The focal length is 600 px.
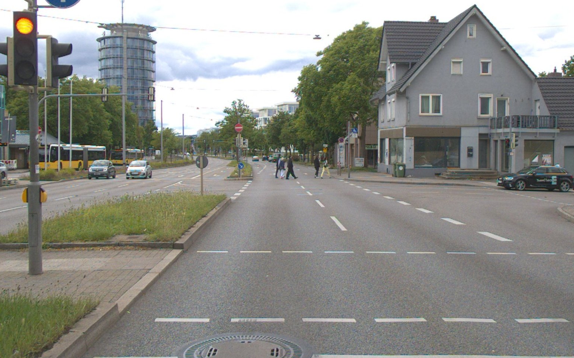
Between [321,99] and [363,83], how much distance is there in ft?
15.5

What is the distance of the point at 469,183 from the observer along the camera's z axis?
120 ft

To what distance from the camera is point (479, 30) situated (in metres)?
43.4

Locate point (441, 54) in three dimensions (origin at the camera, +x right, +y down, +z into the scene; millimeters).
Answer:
(11300, -8670, 43434)

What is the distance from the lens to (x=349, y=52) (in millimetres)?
61268

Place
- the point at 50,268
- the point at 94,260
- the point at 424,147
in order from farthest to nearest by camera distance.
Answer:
the point at 424,147 > the point at 94,260 > the point at 50,268

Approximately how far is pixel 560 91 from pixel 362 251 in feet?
122

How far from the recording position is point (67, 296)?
6275 millimetres

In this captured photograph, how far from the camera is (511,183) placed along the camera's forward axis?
34.2 meters

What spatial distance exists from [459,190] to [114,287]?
26.6 metres

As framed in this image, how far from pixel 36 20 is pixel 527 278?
7.02 metres

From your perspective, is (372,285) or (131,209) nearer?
(372,285)

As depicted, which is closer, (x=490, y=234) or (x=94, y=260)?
(x=94, y=260)

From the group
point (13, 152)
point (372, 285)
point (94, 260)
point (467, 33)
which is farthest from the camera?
point (13, 152)

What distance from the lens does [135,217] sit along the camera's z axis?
11.9m

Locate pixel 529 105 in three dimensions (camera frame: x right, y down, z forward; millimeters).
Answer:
(17882, -5177, 43764)

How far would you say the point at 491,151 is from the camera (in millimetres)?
44574

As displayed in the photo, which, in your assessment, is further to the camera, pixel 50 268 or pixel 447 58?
pixel 447 58

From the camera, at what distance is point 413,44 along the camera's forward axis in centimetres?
4717

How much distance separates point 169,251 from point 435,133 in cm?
3659

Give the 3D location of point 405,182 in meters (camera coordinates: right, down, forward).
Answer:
(7.46, 0.20, 37.52)

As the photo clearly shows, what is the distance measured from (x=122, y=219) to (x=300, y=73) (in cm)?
5293

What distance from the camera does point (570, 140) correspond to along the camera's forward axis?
39.8 m
